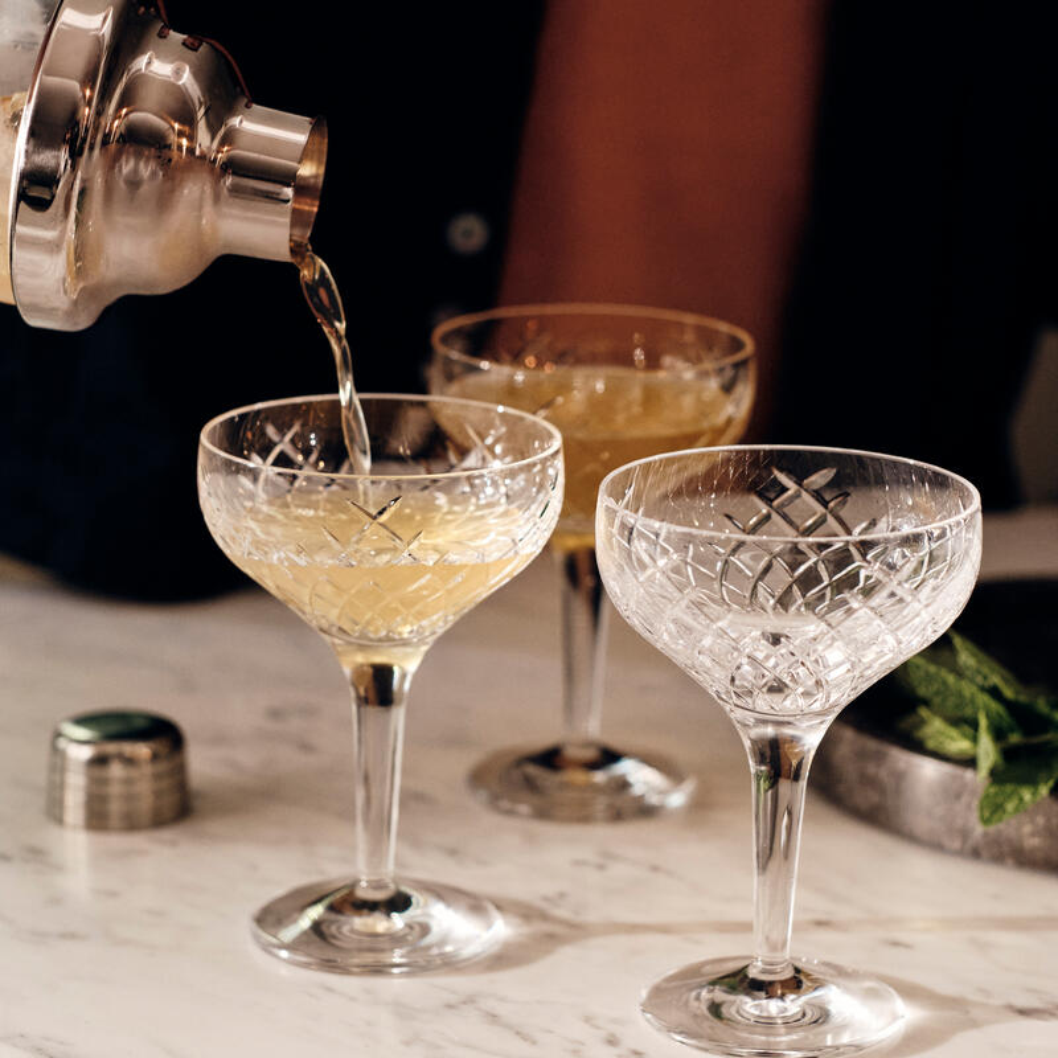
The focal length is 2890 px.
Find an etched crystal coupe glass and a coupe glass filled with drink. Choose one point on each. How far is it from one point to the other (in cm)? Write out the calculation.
Etched crystal coupe glass: pixel (782, 673), depth ≈ 68.3 cm
Coupe glass filled with drink: pixel (377, 614), depth ≈ 73.5 cm
Offset in the image plane ≈ 9.9 cm
Depth offset = 73.5 - 68.3 = 5.2 cm
Straight-line distance = √(offset in the image plane² + depth offset²) = √(9.9² + 5.2²) = 11.2 cm
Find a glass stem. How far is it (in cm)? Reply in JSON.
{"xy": [776, 839], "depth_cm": 71.1}
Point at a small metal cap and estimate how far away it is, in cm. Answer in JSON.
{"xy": [117, 771], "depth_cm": 82.0}
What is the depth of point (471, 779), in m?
0.867
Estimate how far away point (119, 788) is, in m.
0.819
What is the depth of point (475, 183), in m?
1.081
